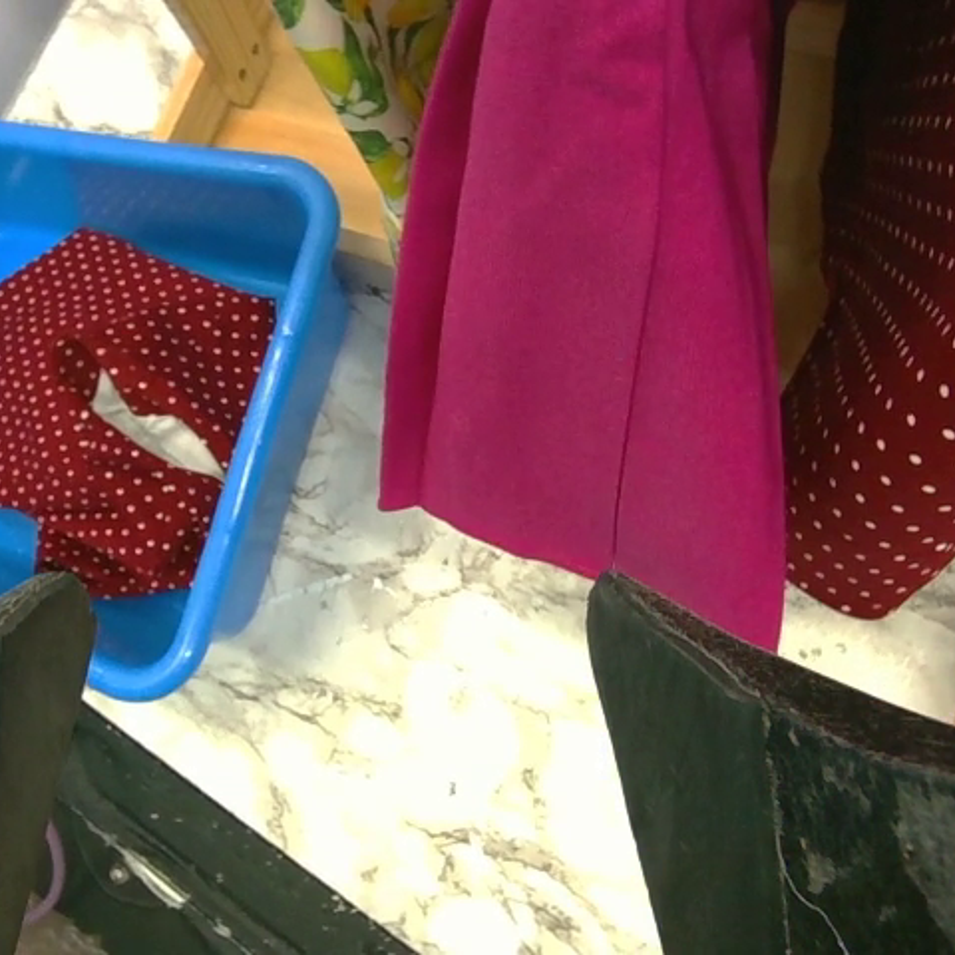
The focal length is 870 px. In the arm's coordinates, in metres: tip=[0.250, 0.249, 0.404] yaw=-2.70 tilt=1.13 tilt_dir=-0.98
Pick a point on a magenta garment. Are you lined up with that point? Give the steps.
Magenta garment: pixel (579, 382)
Spot straight below the gripper: (560, 659)
Gap right in the image ≈ 0.040 m
Gap up in the image ≈ 0.061 m
Image right, in the arm's axes = (cos(yaw), sin(yaw)) = (cos(-2.70), sin(-2.70)) = (-0.904, -0.427)
Image up, in the arm's axes = (-sin(yaw), cos(yaw)) = (0.427, -0.904)
Move = gap right × image right + gap up × image up = 0.040 × (-0.904, -0.427) + 0.061 × (0.427, -0.904) = (-0.010, -0.072) m
Target = tip + move = (0.250, 0.249) + (-0.010, -0.072) = (0.240, 0.177) m
Length of the move = √((-0.010)² + (-0.072)²) = 0.073 m
Lined up (within 0.02 m)? 0.073 ≥ 0.02, so no
